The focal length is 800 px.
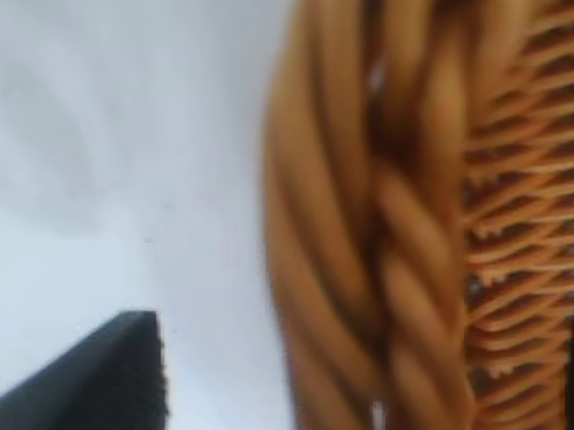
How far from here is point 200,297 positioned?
164 millimetres

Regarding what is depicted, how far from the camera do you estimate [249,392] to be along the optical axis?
0.17 meters

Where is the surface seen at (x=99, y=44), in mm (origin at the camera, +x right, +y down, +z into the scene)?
(-33, -30, 145)

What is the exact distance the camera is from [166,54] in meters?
0.15

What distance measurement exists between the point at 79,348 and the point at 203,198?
5.4cm

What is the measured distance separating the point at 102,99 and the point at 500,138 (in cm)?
7.3

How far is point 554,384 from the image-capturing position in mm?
166

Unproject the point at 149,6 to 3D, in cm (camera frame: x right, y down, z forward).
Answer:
(-2.4, -3.7, 14.3)

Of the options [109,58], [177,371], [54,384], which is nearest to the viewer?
[54,384]

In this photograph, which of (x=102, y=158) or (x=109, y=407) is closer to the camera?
(x=109, y=407)

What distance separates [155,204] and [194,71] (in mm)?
27

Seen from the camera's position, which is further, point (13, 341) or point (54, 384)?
point (13, 341)

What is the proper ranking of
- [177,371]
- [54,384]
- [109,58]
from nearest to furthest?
[54,384]
[109,58]
[177,371]

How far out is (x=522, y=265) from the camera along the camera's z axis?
6.03 inches

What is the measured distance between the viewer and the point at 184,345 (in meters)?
0.17

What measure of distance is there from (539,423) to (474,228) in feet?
0.16

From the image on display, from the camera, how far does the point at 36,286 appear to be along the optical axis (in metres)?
0.16

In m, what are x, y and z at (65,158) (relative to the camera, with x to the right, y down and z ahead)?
(-0.040, -0.010, 0.151)

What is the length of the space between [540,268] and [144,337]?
8.0 cm

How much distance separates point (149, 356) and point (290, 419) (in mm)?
68

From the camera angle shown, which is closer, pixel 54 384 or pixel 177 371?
pixel 54 384

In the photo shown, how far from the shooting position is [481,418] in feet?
0.54

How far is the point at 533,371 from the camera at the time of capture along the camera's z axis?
0.16m
